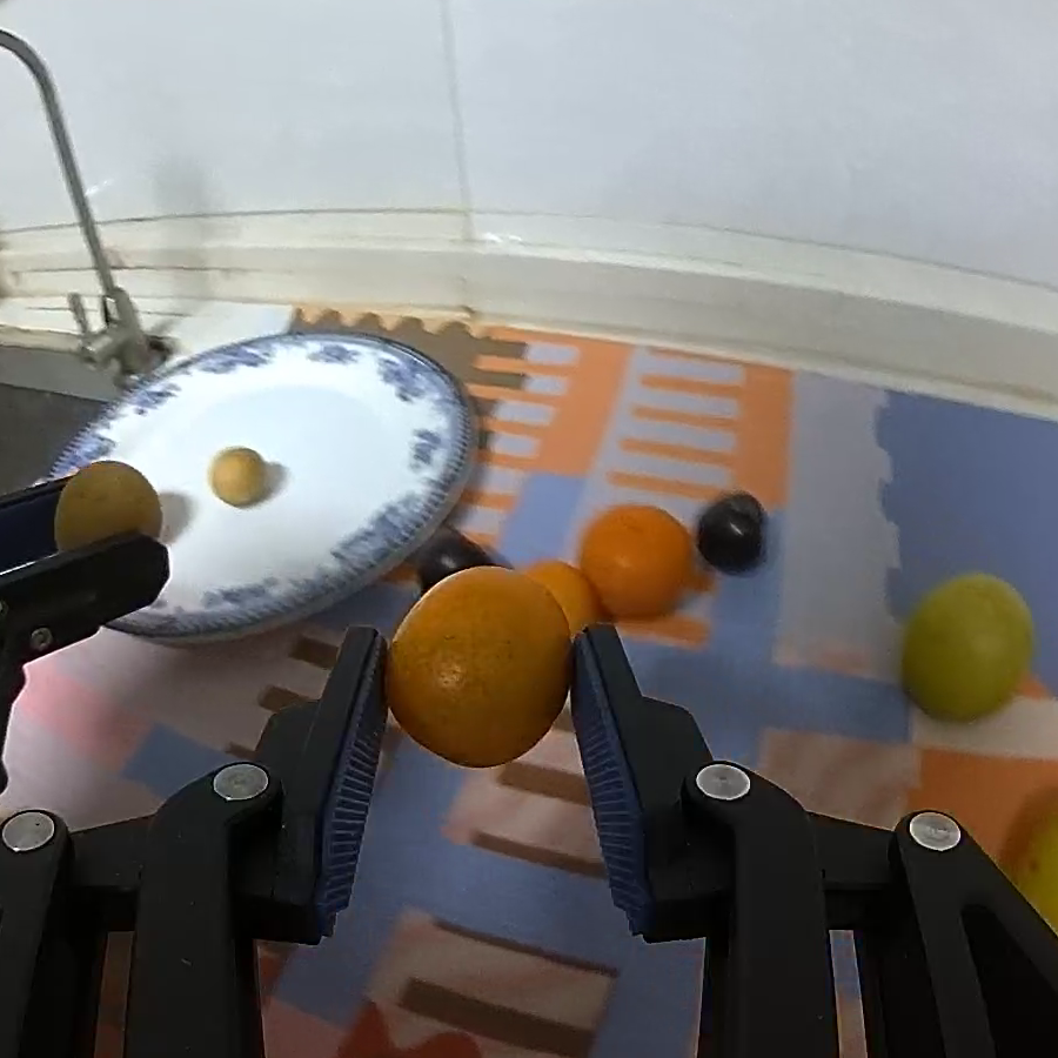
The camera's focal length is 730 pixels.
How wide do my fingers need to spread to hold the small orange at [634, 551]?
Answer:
About 0.039 metres.
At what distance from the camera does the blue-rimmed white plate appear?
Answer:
About 0.346 metres.
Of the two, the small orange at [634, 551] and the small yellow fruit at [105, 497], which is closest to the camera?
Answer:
The small yellow fruit.
